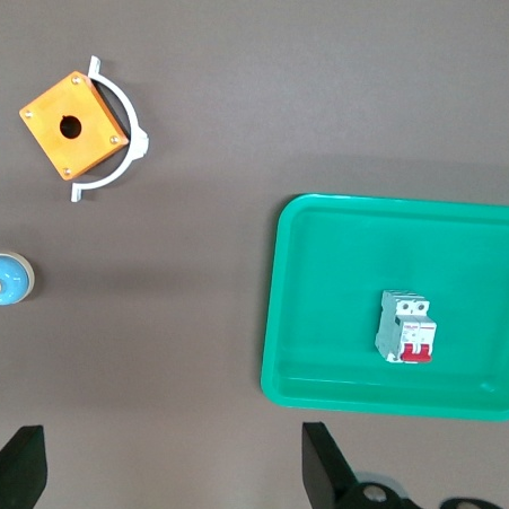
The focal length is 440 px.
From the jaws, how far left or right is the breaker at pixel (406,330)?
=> right: 0.234 m
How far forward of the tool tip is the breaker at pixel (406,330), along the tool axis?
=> 0.301 m
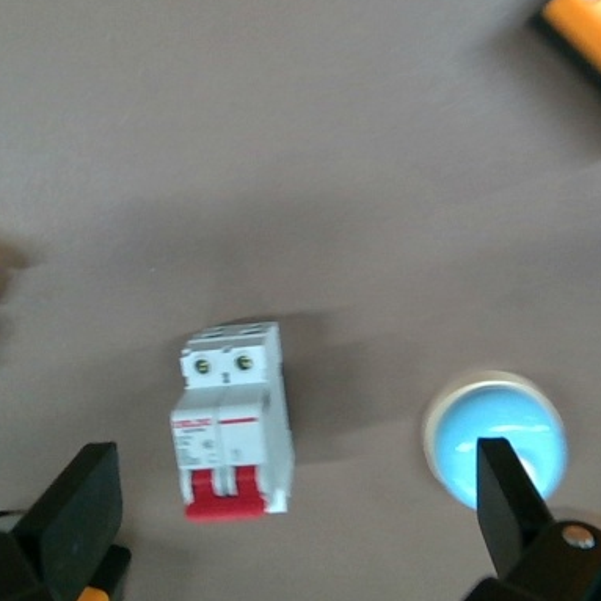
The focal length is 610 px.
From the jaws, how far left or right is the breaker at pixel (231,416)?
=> left: 0.030 m
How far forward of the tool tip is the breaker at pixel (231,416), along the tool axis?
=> 0.072 m
